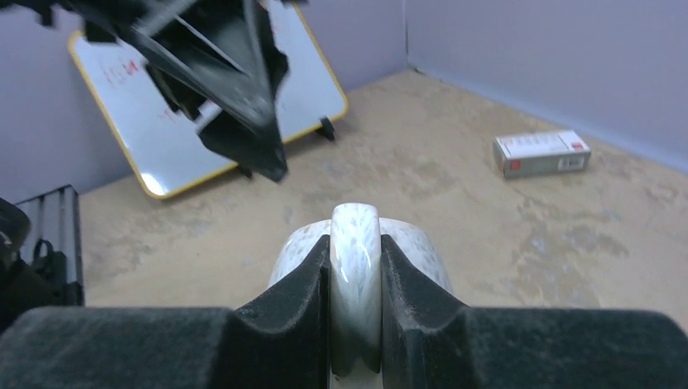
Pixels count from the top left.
Estimate the camera's range to the spot at (x=686, y=207). Reply in plain English. Answer: 0.419 m.
Who is nearer to the camera, the spot at (x=634, y=244) or the spot at (x=245, y=64)? Reply in plain English. Answer: Going with the spot at (x=245, y=64).
By what amount is the spot at (x=28, y=211) deeper than the spot at (x=685, y=306)? Reply in plain English. Answer: Approximately 0.292 m.
In this image, is the spot at (x=530, y=101) over 0.4 m away from the camera? True or false? Answer: true
Depth estimate for the spot at (x=485, y=96), please. Reply in plain English. Answer: Estimated at 0.713 m.
